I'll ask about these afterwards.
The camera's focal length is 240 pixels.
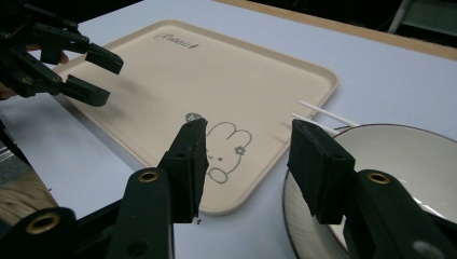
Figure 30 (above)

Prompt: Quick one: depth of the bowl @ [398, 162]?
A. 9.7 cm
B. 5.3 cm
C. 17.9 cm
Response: C

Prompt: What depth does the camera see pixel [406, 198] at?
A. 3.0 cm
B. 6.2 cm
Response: B

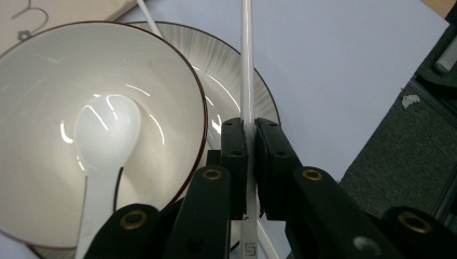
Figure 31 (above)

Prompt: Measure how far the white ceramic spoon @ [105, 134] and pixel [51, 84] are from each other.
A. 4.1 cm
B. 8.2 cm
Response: A

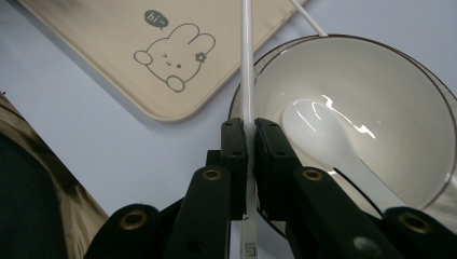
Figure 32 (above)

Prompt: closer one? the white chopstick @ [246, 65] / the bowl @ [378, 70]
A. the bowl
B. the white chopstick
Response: B

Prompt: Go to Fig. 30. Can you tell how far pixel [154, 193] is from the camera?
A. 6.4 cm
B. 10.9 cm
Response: A

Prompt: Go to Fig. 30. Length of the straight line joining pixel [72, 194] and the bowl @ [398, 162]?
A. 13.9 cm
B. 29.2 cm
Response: B

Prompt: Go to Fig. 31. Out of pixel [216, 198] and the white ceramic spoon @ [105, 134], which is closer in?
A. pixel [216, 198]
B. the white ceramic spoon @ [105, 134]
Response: A

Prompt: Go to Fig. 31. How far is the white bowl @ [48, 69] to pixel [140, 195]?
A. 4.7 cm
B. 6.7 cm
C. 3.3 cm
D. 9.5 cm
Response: D

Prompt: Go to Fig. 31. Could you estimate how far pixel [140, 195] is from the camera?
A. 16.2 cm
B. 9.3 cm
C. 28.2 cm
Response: A

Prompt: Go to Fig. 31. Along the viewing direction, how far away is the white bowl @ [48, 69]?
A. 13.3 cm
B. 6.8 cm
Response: A

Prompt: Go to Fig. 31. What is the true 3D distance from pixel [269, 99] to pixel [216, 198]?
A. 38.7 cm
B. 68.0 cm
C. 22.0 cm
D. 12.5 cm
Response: D

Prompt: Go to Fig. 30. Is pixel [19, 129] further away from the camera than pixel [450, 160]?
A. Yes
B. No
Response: A

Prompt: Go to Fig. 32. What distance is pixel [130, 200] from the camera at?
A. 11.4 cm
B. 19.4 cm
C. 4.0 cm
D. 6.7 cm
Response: B

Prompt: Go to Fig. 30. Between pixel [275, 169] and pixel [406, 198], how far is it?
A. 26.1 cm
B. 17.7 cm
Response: B

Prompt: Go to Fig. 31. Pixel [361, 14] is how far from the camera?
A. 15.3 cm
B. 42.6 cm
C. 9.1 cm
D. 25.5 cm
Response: D

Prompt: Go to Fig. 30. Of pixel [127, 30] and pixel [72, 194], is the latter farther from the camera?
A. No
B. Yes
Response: A

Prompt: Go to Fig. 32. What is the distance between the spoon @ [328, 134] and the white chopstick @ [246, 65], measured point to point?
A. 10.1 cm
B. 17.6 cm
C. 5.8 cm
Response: A

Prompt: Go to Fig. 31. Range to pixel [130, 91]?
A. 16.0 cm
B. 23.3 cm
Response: A

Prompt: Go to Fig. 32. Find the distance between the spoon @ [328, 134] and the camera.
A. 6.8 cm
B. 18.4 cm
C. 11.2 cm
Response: B

